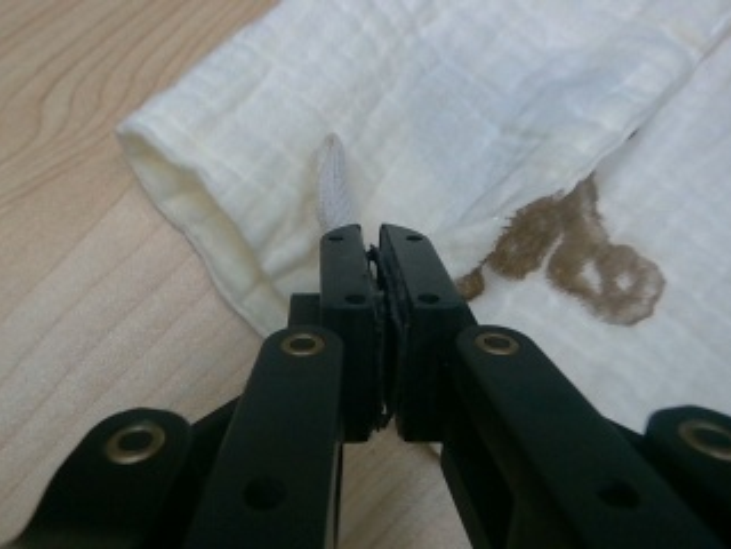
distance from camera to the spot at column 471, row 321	85mm.
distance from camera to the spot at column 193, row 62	143mm.
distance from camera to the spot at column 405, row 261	95mm.
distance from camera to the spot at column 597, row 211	137mm.
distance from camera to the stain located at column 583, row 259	132mm.
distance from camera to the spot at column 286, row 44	140mm.
